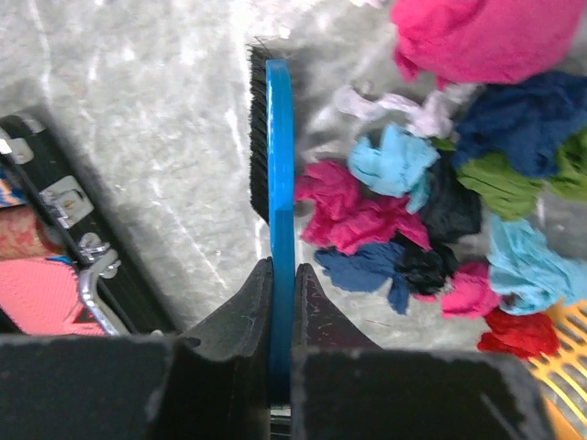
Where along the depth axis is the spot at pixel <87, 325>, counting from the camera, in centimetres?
Approx. 34.4 centimetres
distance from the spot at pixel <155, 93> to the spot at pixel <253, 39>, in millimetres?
Approx. 70 millimetres
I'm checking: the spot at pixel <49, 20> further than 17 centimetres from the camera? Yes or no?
Yes
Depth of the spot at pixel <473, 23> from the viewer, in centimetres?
Approx. 12.8 centimetres
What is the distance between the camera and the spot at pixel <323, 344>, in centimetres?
Approx. 7.7 centimetres
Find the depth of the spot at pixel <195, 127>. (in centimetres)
Approx. 23.2 centimetres
